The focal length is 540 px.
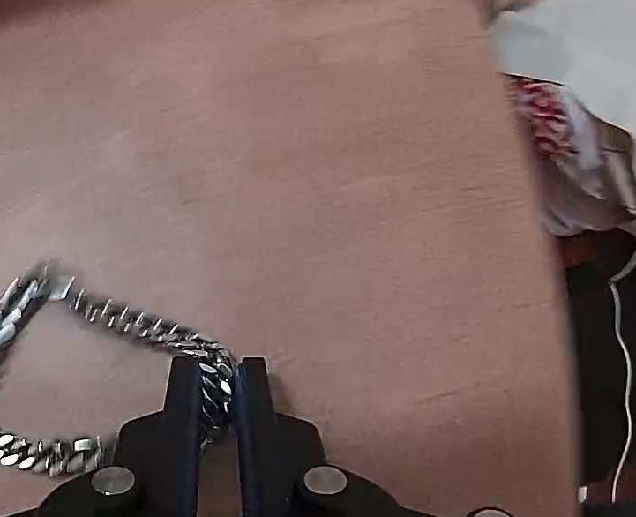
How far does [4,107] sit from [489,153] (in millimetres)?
150

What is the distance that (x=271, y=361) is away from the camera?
5.36 inches

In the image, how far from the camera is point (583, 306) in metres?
0.616

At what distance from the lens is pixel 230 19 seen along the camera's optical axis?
0.160 meters

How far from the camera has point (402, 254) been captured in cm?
14.9

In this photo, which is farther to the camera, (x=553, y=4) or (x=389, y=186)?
(x=553, y=4)

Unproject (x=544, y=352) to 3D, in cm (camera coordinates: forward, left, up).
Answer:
(14.9, -6.8, -2.7)

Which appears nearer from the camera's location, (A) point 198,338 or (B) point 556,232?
(A) point 198,338

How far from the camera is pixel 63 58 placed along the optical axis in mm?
148

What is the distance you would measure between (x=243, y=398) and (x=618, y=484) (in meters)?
0.676

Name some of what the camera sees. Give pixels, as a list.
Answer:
- thick silver curb chain (36, 341)

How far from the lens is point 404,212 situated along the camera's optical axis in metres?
0.152

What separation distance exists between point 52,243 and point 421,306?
10.1 cm

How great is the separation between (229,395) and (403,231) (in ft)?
0.212

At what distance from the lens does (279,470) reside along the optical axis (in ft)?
0.263

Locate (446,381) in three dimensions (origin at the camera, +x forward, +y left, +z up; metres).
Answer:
(0.142, -0.036, -0.033)

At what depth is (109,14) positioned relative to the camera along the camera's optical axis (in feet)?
0.506
